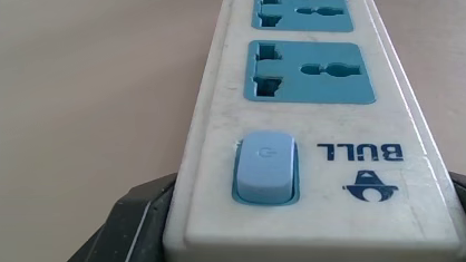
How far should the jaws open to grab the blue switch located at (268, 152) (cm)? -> about 1.1 cm
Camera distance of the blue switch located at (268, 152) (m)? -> about 0.087 m
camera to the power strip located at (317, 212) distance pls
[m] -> about 0.079 m
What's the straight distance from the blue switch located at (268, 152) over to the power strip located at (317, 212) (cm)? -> about 1.6 cm
